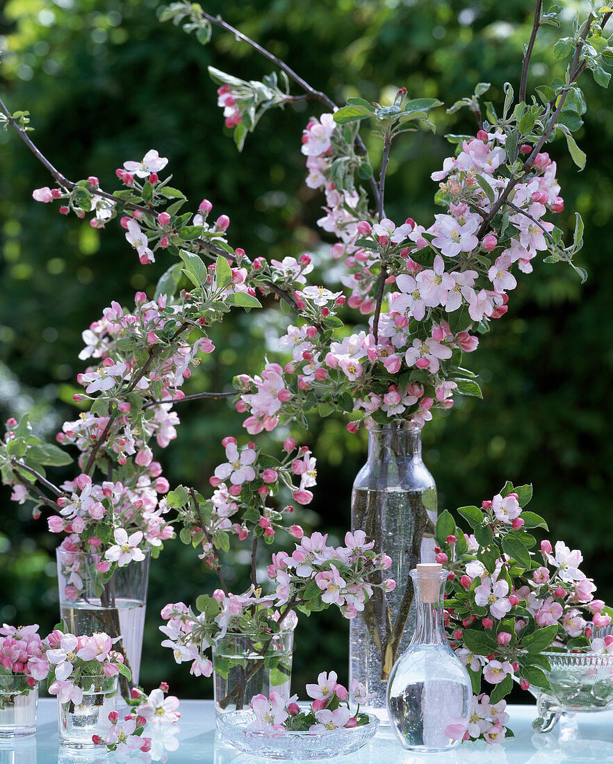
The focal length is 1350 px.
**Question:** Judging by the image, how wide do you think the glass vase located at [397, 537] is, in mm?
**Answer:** 77 millimeters

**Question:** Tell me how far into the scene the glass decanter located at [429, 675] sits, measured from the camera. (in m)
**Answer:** 1.101 meters

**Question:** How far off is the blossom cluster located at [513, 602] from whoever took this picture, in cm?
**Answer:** 113.9 centimeters

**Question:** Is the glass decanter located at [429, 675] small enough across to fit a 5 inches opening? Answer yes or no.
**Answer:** yes

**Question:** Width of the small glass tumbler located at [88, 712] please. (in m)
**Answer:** 0.052 meters

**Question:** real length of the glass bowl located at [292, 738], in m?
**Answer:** 0.128 meters

